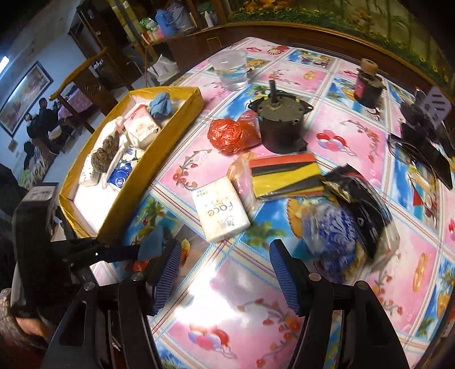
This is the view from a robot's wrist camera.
Prompt: Can I get the width of the crumpled red plastic bag seen at <230, 134>? No need to be exact.
Response: 7cm

Prompt: Need the closer of the blue-and-white crinkled bag seen at <330, 241> and the black metal motor to the camera.
Response: The blue-and-white crinkled bag

